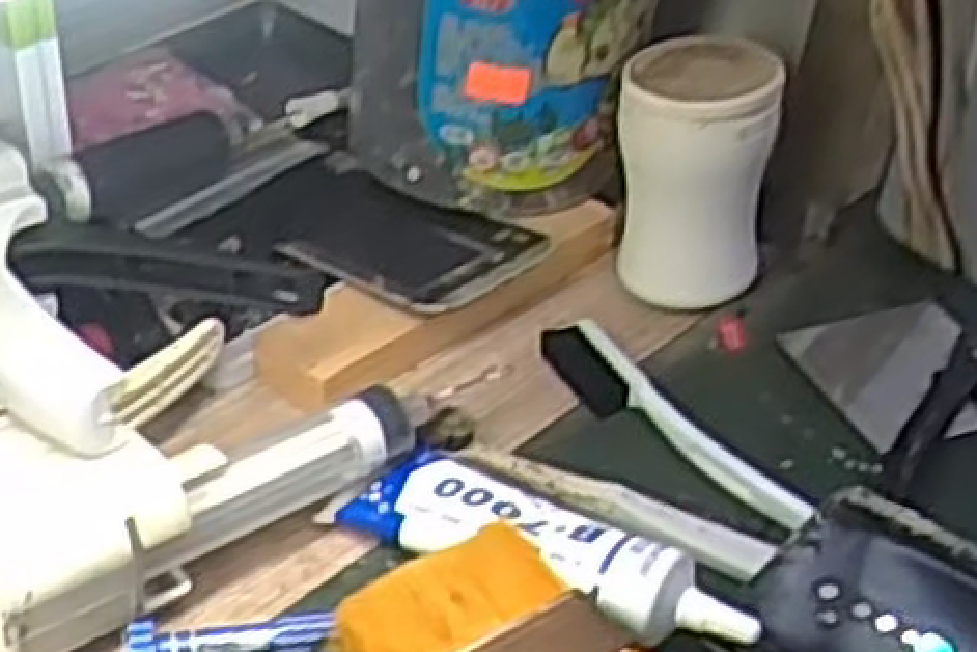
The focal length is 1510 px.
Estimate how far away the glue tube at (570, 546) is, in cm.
44.8
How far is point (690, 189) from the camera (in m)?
0.524
